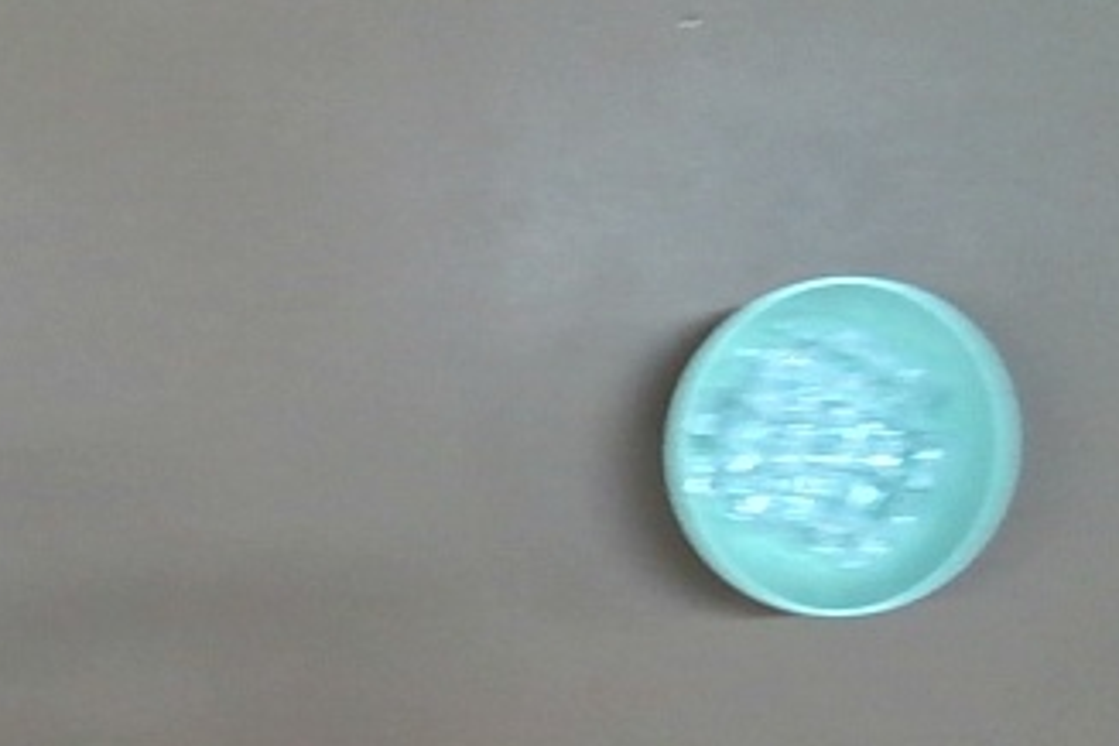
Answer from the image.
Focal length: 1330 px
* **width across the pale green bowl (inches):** 5.5
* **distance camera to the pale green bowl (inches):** 21.0
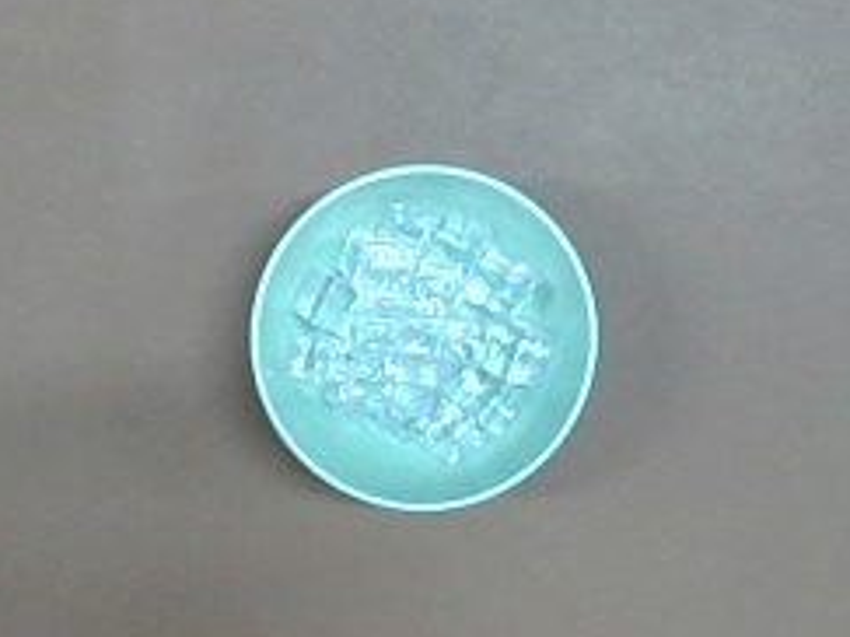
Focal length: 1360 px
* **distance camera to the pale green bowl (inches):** 21.9
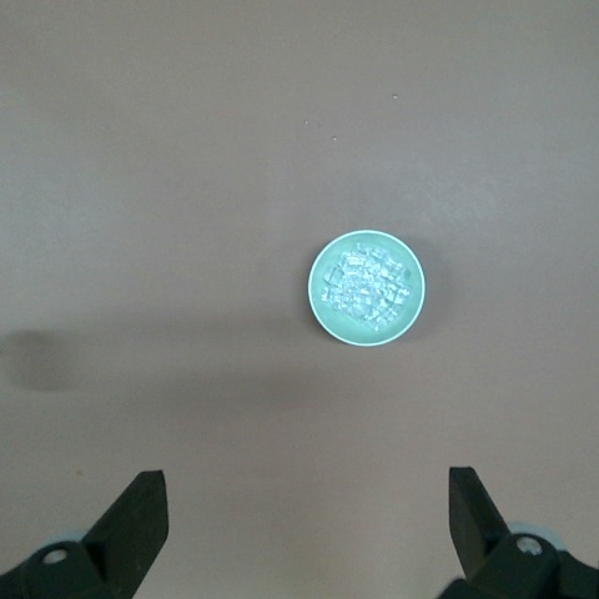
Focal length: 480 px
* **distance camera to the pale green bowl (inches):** 23.3
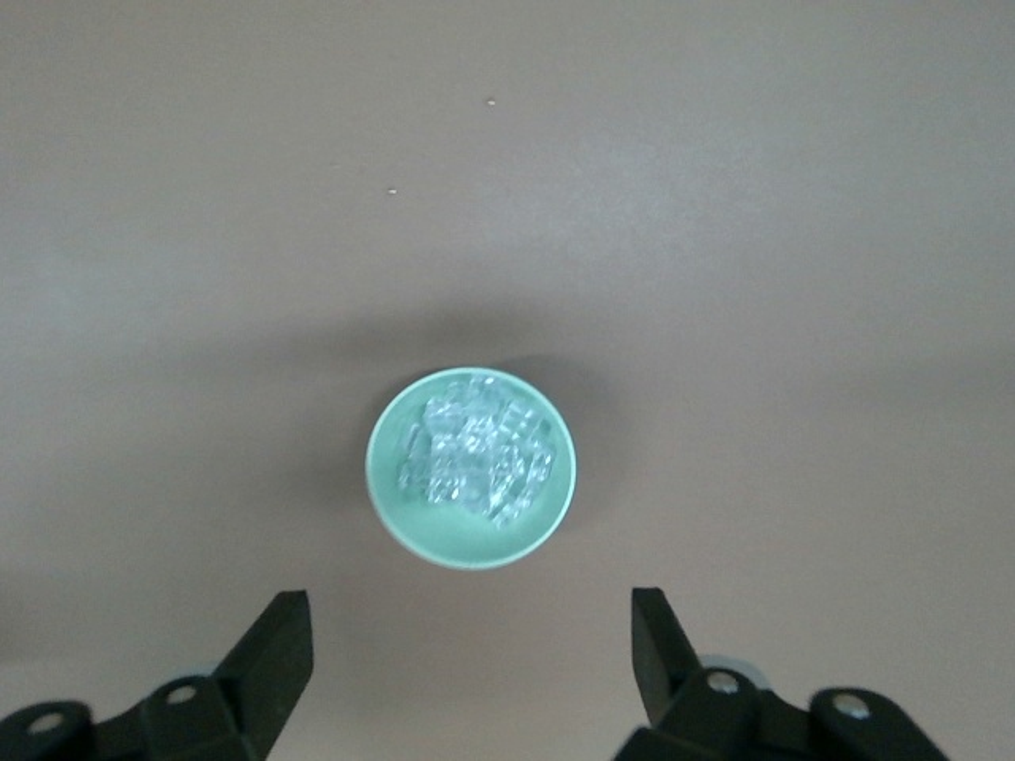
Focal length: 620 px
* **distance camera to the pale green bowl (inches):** 16.8
